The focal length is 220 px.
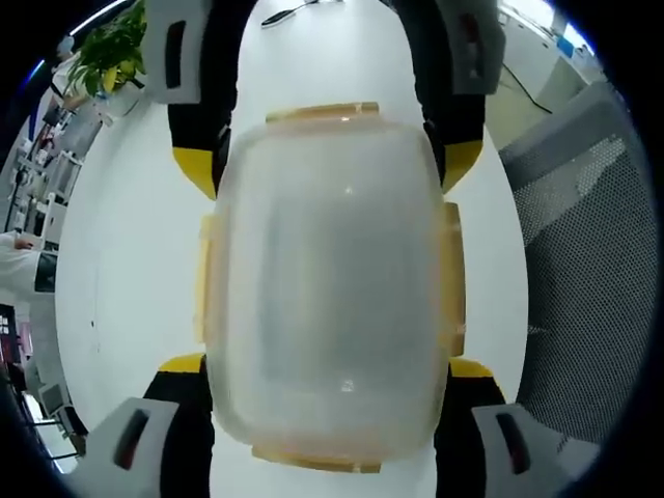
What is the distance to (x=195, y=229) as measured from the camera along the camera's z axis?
7.31 inches

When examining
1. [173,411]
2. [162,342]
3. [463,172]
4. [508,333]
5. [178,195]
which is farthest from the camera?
[178,195]

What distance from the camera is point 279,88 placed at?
0.209 metres

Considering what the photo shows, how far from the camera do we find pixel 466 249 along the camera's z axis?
14.5cm

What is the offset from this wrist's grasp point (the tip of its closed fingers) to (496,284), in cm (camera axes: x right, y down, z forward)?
(13.4, -2.8, 1.1)

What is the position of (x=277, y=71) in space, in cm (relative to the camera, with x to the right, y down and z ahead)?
(-7.3, -26.0, 22.0)

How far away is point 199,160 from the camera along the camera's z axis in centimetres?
7.5

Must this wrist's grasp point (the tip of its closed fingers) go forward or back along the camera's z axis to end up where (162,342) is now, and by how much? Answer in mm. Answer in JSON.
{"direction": "forward", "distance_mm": 47}

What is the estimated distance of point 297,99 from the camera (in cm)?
19.9

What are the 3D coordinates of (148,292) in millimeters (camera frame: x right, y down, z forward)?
(-205, 40, 185)

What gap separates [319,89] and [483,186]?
201 mm

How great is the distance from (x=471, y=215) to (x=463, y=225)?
0.013 m

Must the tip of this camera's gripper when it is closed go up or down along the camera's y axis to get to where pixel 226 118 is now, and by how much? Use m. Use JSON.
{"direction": "up", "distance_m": 0.107}

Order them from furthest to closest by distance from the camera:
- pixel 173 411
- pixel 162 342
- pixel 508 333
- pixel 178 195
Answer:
pixel 178 195 → pixel 162 342 → pixel 508 333 → pixel 173 411

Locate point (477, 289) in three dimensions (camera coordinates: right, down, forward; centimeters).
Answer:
(11.2, 2.5, 13.8)

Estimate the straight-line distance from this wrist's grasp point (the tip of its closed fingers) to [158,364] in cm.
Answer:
20.7

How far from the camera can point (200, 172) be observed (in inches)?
3.16

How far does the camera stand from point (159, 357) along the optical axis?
169mm

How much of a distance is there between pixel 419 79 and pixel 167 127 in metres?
0.385

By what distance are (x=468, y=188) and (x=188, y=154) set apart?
195 mm

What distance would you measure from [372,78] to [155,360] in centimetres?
41.1

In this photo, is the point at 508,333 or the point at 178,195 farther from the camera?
the point at 178,195

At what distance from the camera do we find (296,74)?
21.1 cm

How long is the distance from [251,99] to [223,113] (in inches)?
8.39

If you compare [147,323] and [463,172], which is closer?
[463,172]

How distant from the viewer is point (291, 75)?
0.212m

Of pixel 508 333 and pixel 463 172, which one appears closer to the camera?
pixel 463 172
